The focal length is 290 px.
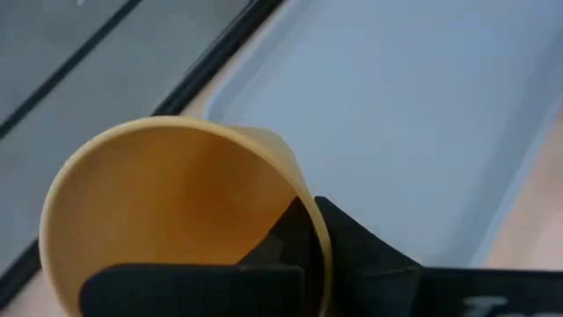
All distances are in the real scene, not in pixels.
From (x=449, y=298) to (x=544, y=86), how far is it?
45.4cm

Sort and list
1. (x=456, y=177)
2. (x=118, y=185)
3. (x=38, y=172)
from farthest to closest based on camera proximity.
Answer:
1. (x=38, y=172)
2. (x=456, y=177)
3. (x=118, y=185)

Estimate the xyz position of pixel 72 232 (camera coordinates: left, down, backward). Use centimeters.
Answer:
(7.5, 2.5, -9.9)

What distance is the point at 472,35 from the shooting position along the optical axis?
1.248 feet

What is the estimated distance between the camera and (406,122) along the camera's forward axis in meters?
0.35

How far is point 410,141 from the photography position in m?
0.34

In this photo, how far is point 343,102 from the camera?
36.5 cm

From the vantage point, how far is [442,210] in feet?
1.05

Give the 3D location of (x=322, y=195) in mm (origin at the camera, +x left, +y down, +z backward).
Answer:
(-45, 39, -333)

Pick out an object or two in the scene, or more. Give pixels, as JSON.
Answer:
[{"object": "yellow-orange cup", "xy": [167, 202]}]

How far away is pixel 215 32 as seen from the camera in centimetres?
40.4

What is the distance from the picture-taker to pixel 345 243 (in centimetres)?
6.8

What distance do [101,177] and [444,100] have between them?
0.38 meters

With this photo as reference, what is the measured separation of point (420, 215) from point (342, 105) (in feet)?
0.53

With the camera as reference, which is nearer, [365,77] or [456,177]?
[456,177]

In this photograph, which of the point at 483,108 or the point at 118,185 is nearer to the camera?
the point at 118,185

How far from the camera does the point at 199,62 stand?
1.254ft

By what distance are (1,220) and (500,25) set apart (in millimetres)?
697
